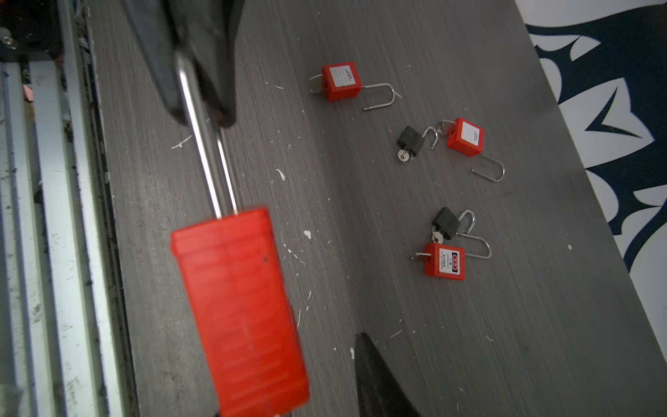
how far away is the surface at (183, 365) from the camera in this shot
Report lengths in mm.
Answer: 228 millimeters
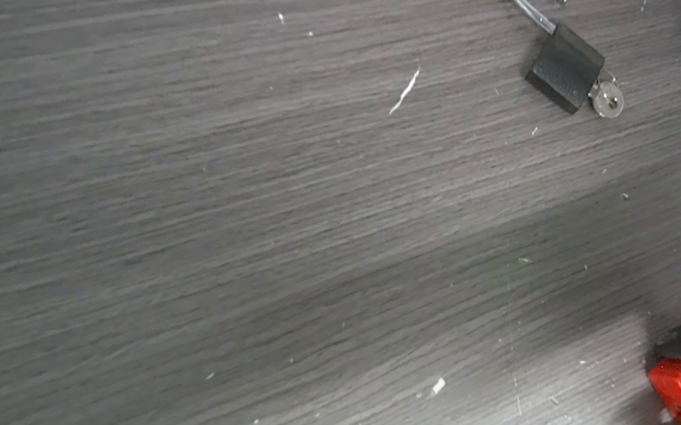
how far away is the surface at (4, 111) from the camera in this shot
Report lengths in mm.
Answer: 204 millimeters
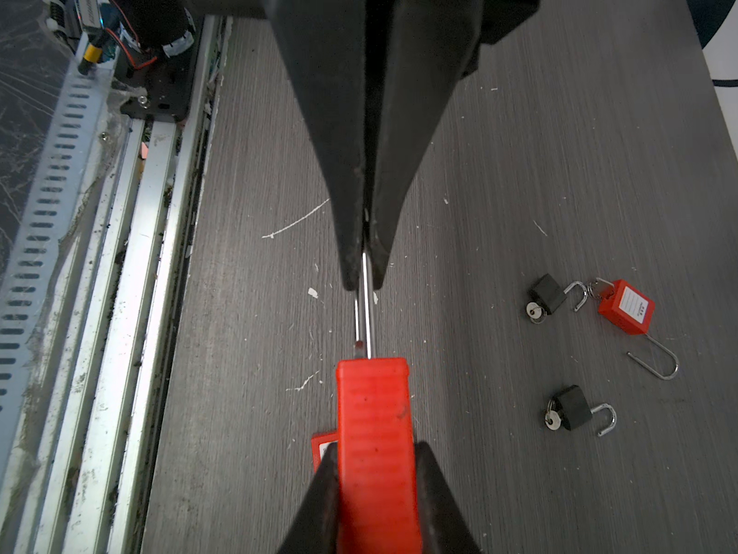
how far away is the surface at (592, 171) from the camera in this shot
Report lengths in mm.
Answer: 395 millimeters
